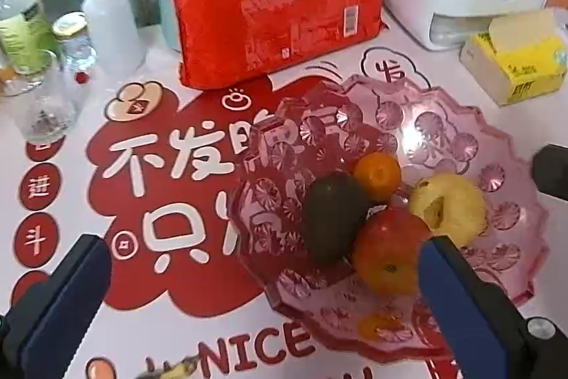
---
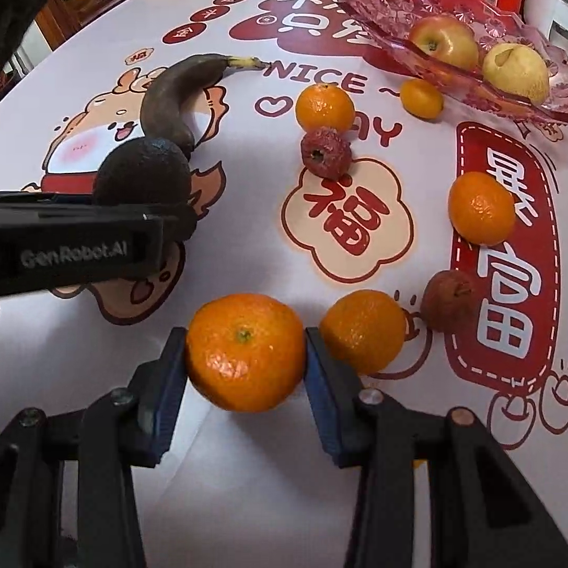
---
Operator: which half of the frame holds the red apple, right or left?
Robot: right
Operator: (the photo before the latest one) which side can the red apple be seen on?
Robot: right
